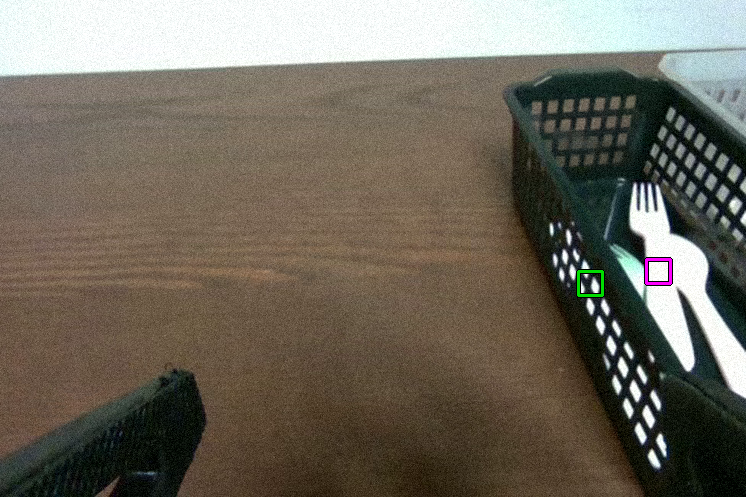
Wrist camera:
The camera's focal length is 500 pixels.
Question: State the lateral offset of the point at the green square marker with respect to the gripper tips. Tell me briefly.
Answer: 83 mm to the right, approximately.

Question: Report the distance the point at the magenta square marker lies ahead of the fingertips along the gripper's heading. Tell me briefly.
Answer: Around 196 mm forward.

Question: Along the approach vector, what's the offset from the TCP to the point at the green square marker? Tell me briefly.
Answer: Around 138 mm to go.

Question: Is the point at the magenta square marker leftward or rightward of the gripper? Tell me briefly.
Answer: Right, as far as I can tell.

